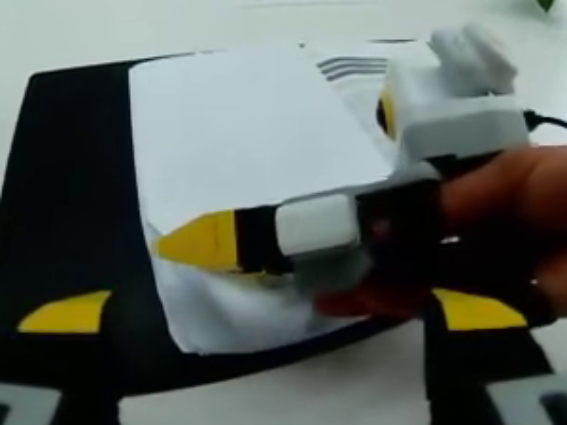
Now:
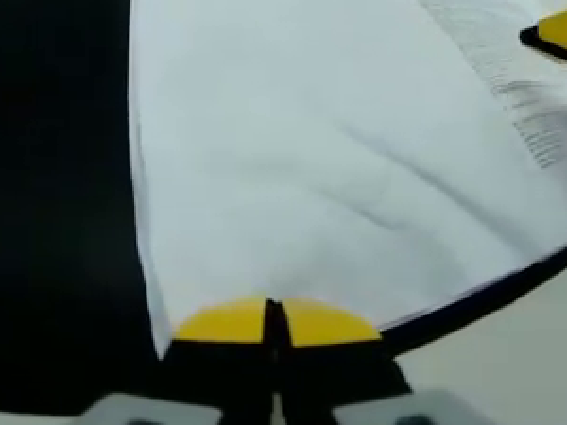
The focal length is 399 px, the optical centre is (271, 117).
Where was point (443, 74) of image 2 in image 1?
[365, 169]
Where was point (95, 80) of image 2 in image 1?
[117, 193]
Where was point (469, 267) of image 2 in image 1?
hidden
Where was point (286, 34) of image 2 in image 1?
[248, 151]
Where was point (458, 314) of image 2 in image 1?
[366, 335]
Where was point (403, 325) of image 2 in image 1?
[326, 342]
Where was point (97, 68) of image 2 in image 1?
[117, 184]
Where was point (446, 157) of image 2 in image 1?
hidden
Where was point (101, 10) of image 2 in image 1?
[112, 135]
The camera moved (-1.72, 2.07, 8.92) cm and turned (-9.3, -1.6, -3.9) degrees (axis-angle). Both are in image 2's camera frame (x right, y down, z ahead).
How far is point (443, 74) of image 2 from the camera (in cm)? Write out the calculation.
Same point in image 1: (365, 169)
Lens distortion: too large to triangulate
Estimated depth ≈ 20.8 cm
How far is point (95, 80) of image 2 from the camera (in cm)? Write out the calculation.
Same point in image 1: (117, 193)
Lens distortion: too large to triangulate
Estimated depth ≈ 17.8 cm
